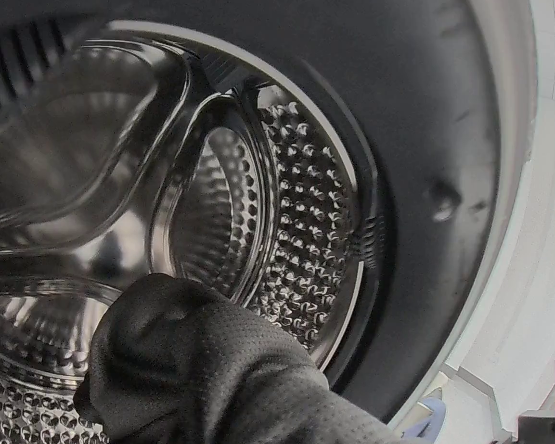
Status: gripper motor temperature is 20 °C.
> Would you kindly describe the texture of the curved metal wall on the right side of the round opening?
It is covered in rows of small raised bumps.
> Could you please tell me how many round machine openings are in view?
There is one round machine opening in view.
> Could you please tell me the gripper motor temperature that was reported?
The reported gripper motor temperature is 20 °C.
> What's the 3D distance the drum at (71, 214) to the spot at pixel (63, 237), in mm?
Approximately 28 mm.
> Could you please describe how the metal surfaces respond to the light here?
Shiny, with bright reflections
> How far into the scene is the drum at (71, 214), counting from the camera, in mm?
Approximately 206 mm.
